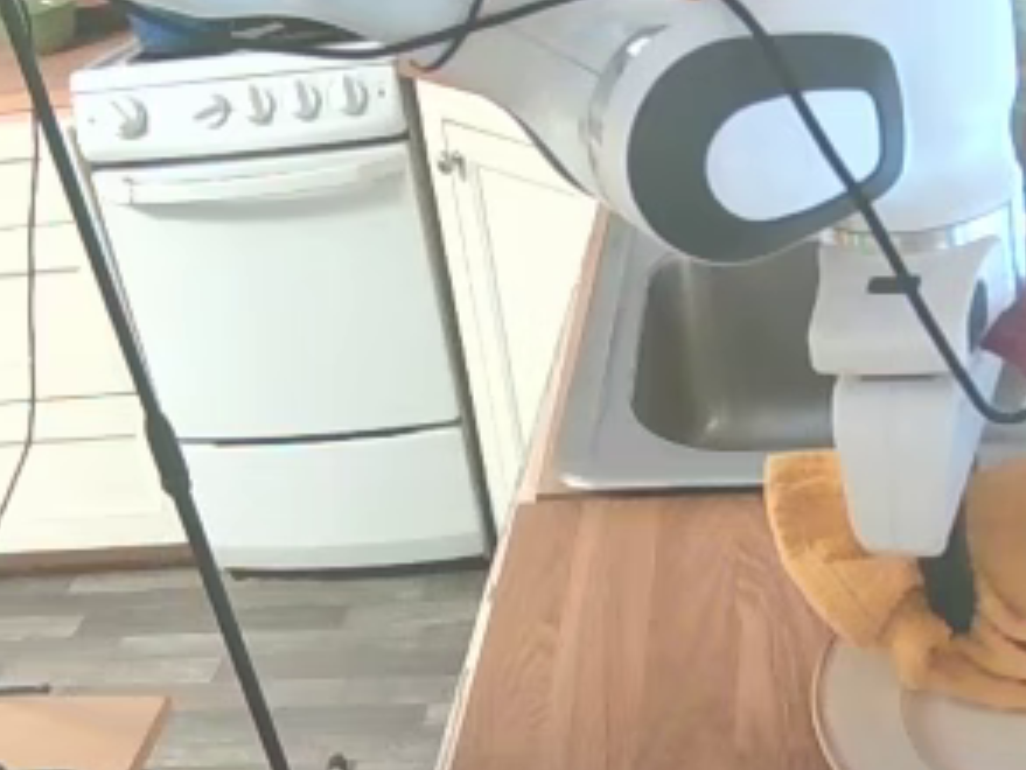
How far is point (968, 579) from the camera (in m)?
0.664
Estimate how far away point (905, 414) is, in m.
0.544
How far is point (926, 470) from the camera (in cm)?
54.7
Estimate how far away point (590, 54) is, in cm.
56.3
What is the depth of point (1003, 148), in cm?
55.6
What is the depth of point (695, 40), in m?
0.503
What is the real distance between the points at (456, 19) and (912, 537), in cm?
28.5
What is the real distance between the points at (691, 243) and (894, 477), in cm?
12.7
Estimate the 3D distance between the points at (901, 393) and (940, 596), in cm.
16.8
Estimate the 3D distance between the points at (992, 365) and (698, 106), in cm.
24.7
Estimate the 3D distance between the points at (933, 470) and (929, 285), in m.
0.075
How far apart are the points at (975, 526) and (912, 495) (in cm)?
13.7
